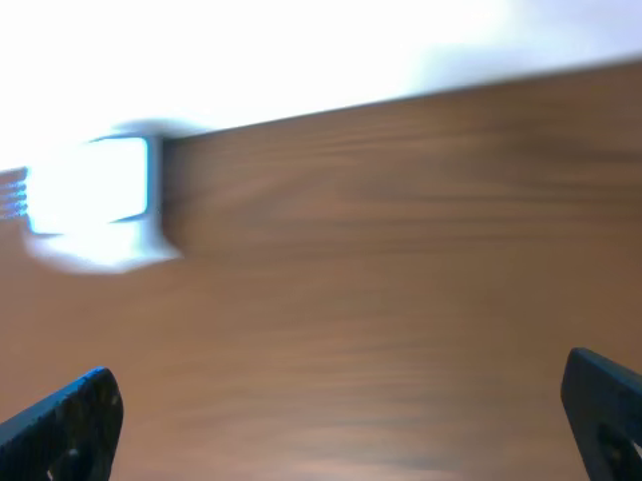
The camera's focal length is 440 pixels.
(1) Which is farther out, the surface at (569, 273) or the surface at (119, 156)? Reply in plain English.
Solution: the surface at (119, 156)
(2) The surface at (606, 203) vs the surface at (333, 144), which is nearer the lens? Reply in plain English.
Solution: The surface at (606, 203) is closer to the camera.
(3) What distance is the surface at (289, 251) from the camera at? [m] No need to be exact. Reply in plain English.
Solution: Roughly 0.43 meters from the viewpoint.
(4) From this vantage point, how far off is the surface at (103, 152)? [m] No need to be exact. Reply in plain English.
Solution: 0.44 meters or so.
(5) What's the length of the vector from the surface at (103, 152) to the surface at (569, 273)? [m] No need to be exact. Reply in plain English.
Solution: Best guess: 0.44 meters.
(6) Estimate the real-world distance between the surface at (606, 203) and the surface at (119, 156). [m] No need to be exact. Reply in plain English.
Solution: The distance is about 0.44 meters.
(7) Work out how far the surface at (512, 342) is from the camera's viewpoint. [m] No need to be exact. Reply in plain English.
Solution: 0.35 meters from the camera.
